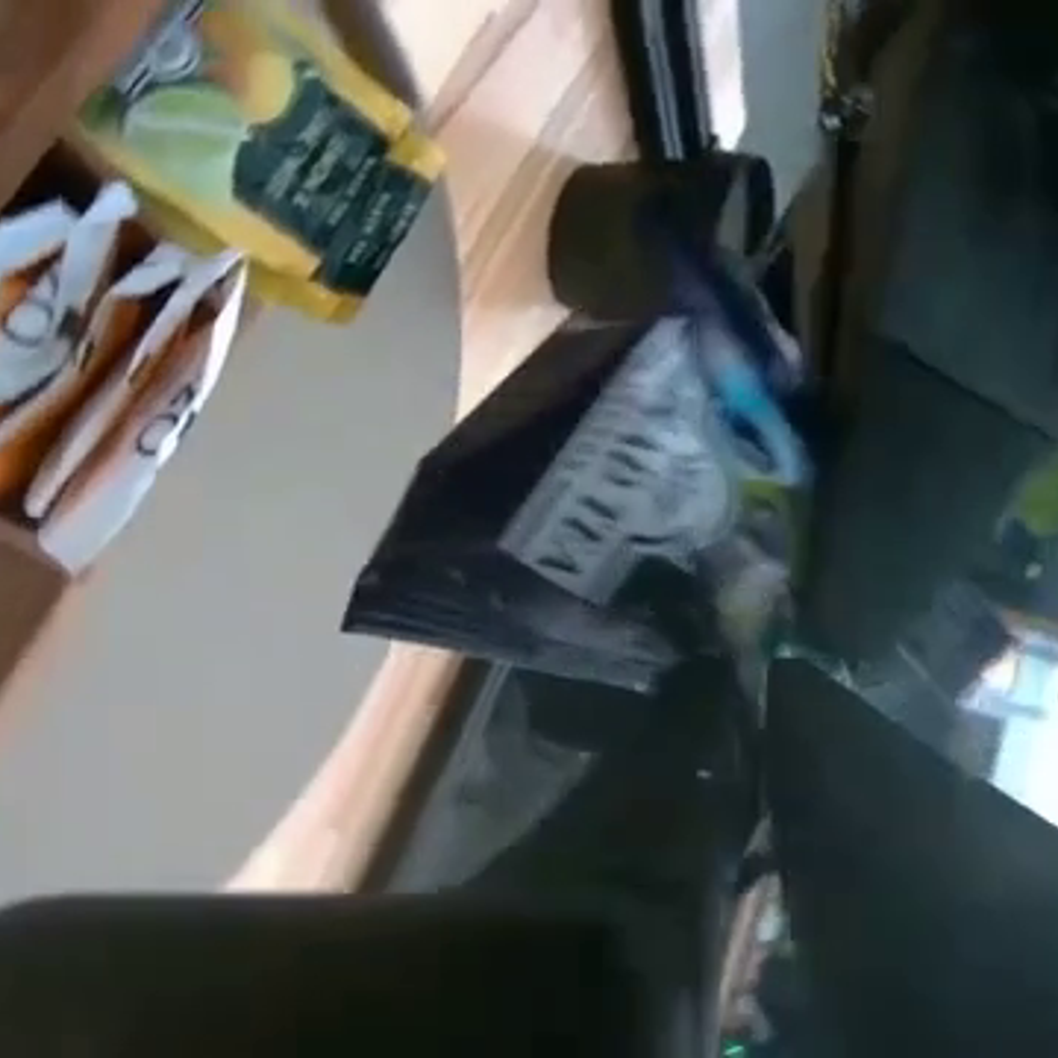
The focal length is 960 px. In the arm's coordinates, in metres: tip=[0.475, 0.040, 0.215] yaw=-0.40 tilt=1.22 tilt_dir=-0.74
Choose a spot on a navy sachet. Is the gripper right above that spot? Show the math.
Navy sachet: at (589, 512)
Where the gripper would land: (636, 661)
Gap right in the image ≈ 0.005 m (as if seen from straight overhead; perspective puts the point's pixel left of the landing spot)
Gap up in the image ≈ 0.017 m
Image right, in the arm's axes = (cos(yaw), sin(yaw)) = (cos(-0.40), sin(-0.40)) = (0.921, -0.389)
Image up, in the arm's axes = (-sin(yaw), cos(yaw)) = (0.389, 0.921)
Move = gap right * image right + gap up * image up = 0.005 * (0.921, -0.389) + 0.017 * (0.389, 0.921) = (0.011, 0.014) m
New position = tip + move = (0.475, 0.040) + (0.011, 0.014) = (0.486, 0.054) m
Distance to move = sqrt(0.011^2 + 0.014^2) = 0.018 m
Lined up (within 0.02 m)? 0.018 < 0.02, so yes
